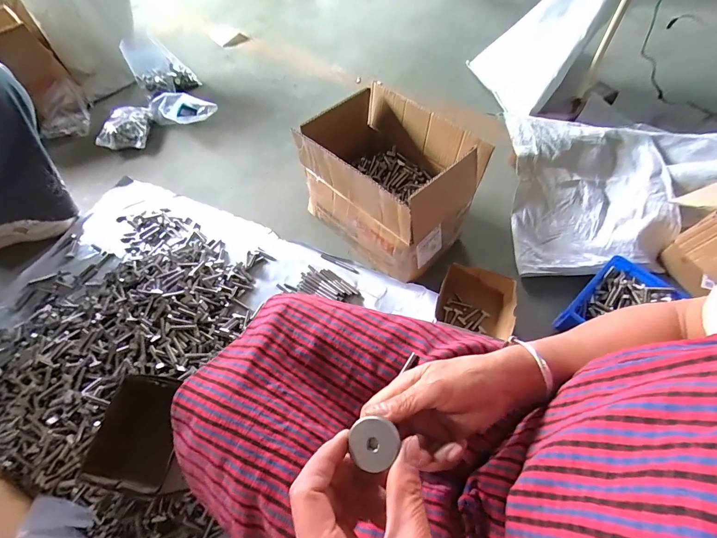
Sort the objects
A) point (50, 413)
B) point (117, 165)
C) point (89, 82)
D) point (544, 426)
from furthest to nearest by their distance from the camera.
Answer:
point (89, 82)
point (117, 165)
point (50, 413)
point (544, 426)

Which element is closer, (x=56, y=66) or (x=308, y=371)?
(x=308, y=371)

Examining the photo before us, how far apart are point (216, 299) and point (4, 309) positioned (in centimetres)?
52.4

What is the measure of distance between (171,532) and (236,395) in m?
0.44

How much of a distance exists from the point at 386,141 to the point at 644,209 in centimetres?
66.0

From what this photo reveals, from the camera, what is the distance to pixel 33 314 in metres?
0.83

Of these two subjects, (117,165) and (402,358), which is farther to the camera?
(117,165)

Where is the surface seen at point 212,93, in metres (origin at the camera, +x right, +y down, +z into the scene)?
(-0.538, -0.648, 1.295)

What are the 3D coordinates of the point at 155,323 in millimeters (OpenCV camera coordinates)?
(-408, 111, 703)

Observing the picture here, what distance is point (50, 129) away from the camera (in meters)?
1.13

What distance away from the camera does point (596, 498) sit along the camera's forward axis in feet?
0.62

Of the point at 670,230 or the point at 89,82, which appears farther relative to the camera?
the point at 89,82

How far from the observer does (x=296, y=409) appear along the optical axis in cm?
33.3

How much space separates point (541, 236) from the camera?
2.886 ft

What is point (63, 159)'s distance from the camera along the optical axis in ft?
3.36

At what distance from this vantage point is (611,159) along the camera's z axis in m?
0.95

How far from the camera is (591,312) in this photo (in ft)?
2.29

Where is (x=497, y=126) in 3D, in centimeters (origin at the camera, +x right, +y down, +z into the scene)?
(46.6, -47.7, 117.8)

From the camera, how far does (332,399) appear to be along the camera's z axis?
0.36 metres

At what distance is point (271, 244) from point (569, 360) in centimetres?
74.1

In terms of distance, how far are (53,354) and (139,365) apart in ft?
0.61

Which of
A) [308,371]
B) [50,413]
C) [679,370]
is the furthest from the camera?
[50,413]

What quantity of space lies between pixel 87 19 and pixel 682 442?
64.98 inches
